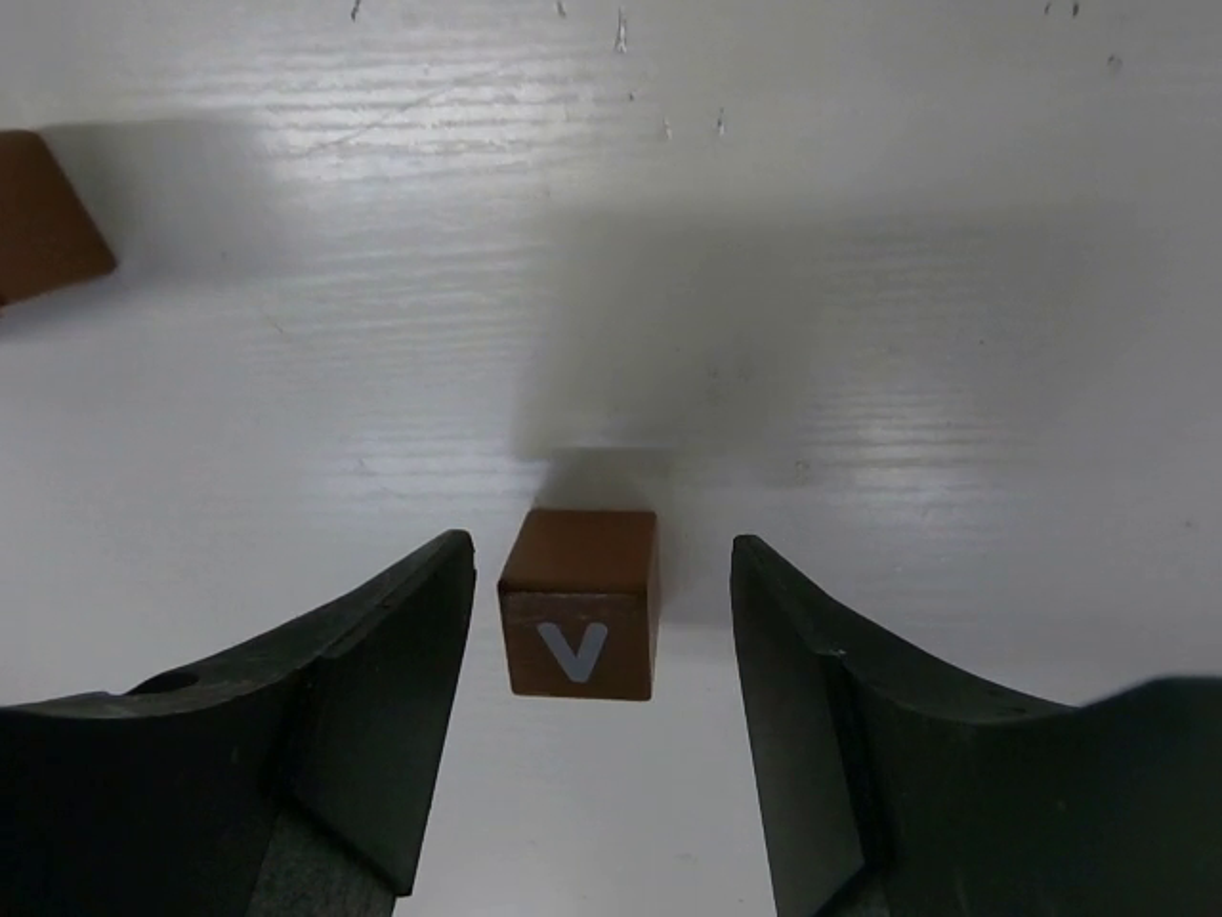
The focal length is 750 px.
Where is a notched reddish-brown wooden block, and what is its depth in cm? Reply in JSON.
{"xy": [579, 581], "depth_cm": 13.6}
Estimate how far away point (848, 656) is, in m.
0.09
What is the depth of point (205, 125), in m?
0.14
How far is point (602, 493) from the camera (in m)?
0.17
